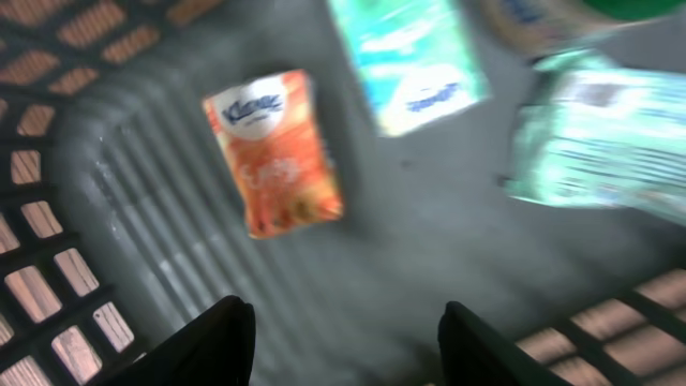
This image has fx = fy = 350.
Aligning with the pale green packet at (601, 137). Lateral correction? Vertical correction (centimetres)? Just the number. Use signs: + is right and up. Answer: [12.5, 2.3]
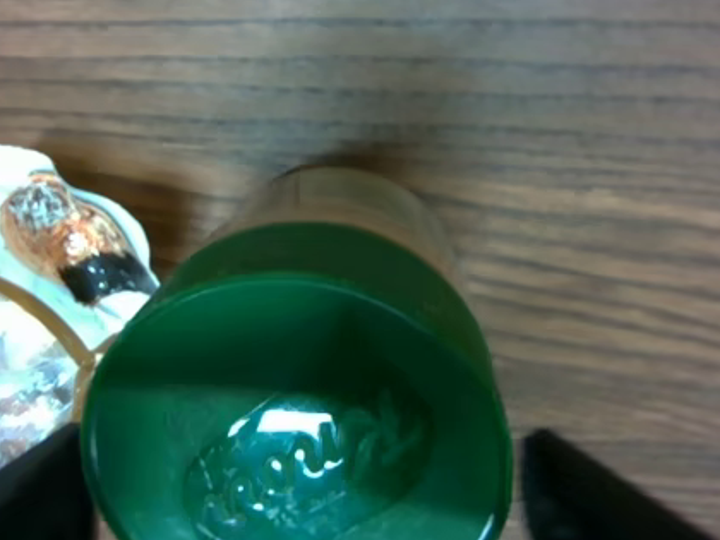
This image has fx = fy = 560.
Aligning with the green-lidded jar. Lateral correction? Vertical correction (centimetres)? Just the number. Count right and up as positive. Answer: [-0.3, 1.4]
